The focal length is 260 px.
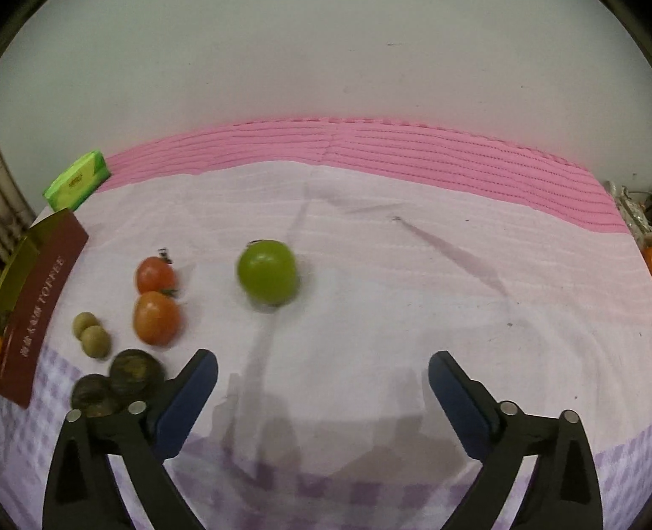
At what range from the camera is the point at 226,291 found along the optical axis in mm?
164

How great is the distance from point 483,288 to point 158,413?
185 mm

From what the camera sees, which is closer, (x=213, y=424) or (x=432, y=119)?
(x=213, y=424)

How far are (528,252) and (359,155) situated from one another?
0.20 metres

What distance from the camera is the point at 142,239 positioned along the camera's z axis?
208 mm

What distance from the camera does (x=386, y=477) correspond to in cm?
9.1

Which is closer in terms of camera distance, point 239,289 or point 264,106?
point 239,289

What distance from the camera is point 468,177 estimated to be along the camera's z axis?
24.1cm

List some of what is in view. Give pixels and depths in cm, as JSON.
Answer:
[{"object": "green fruit", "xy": [267, 271], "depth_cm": 13.7}, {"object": "pale wall", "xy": [321, 54], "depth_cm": 26.9}, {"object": "desk", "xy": [406, 253], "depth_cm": 17.2}]

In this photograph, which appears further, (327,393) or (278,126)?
(278,126)

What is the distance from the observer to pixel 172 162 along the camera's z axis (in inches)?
12.18

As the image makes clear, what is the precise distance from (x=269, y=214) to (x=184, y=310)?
100 mm

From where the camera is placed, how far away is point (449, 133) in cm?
30.0

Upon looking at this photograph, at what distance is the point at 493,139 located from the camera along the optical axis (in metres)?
0.30

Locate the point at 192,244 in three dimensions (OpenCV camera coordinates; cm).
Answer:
(-11.0, -1.8, 19.6)

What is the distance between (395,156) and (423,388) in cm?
23.7

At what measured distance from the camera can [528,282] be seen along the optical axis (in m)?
0.15

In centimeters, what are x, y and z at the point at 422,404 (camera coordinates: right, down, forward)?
(4.9, 7.0, 11.3)
